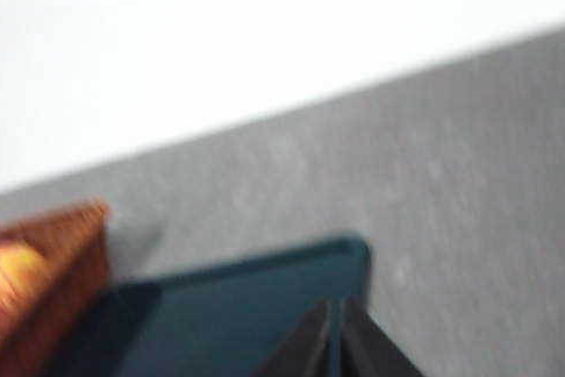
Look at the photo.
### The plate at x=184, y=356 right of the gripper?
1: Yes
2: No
2

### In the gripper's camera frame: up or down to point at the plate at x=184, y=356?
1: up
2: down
2

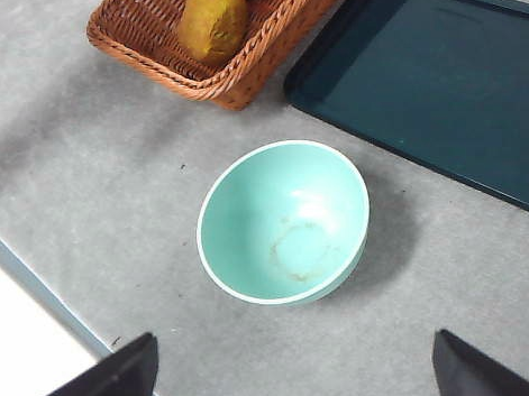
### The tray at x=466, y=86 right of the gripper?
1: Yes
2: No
1

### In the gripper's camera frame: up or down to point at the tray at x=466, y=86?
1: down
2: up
2

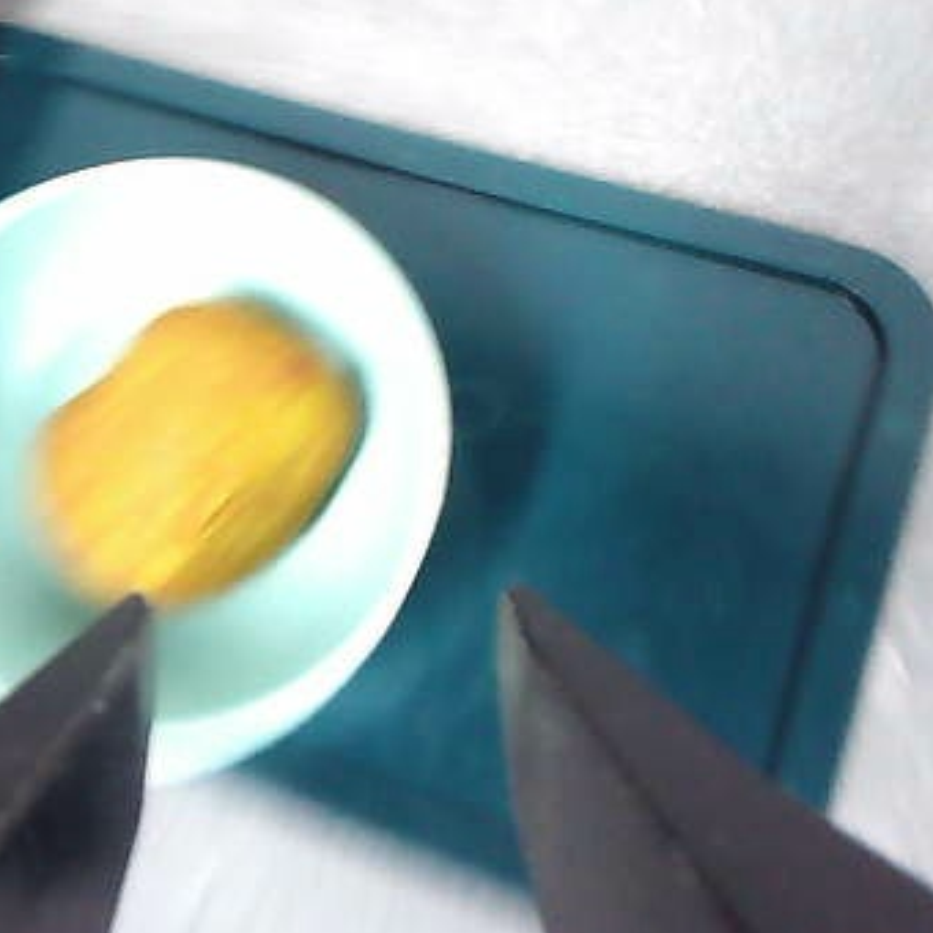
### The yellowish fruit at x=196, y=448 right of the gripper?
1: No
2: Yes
1

